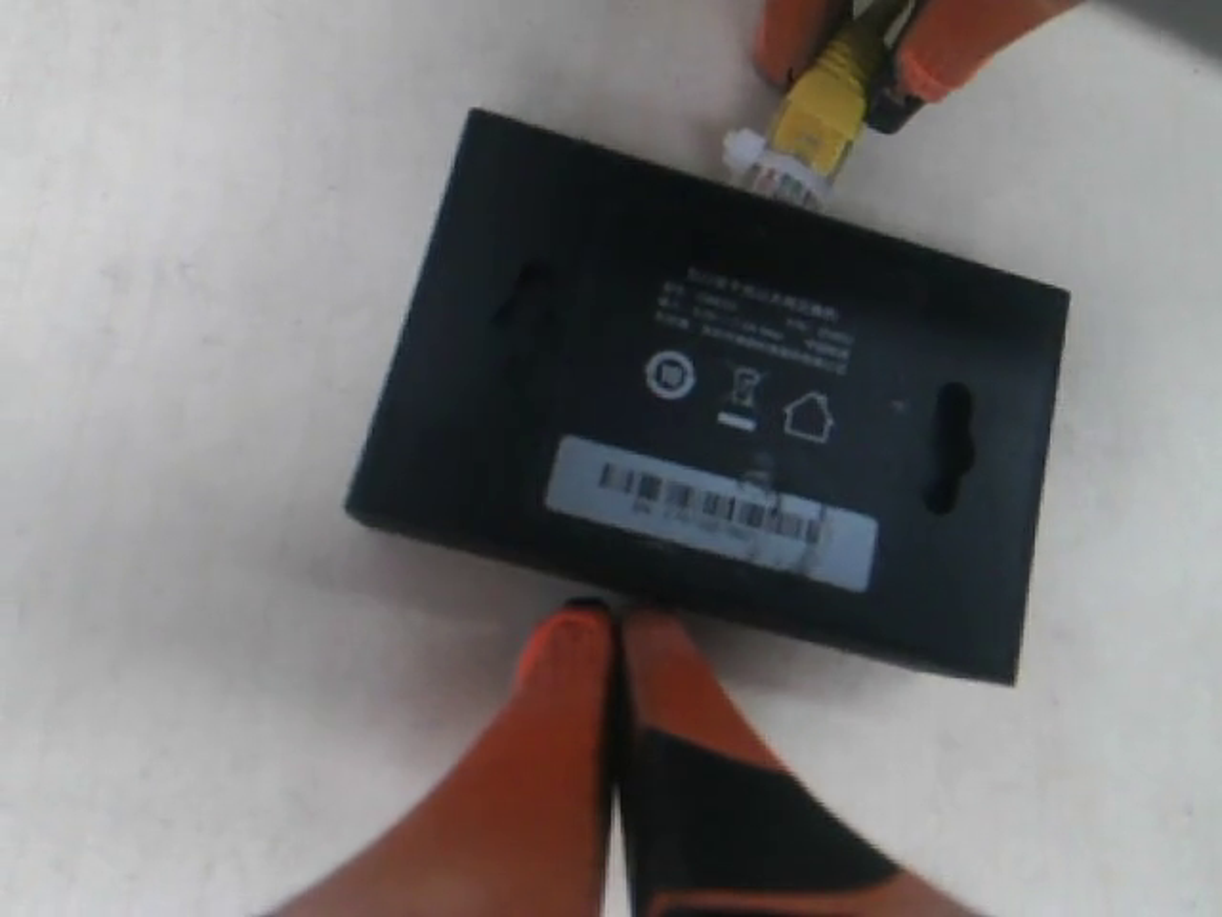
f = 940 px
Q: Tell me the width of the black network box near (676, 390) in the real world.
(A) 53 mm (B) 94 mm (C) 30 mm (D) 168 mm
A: (A) 53 mm
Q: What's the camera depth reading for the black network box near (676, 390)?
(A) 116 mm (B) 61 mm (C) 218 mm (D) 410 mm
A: (A) 116 mm
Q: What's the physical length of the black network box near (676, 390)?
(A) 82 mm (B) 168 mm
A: (A) 82 mm
